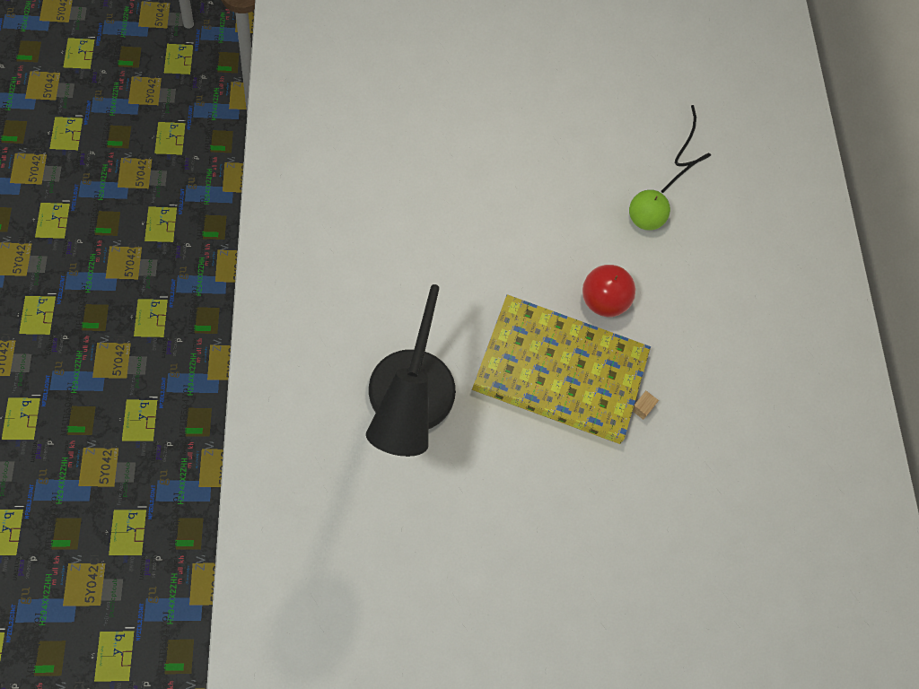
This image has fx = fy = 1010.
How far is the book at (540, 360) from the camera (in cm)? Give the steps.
Actual size ≈ 23.8 cm
Edge pixels: (489, 342), (635, 395)
Size in the image = √((635 − 489)² + (395 − 342)²) = 155 px
Distance = focal length × actual size / size in the image = 1010 × 23.8 / 155 = 155.1 cm
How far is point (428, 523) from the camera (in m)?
1.456
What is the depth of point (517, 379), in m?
1.539
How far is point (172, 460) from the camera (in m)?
2.267
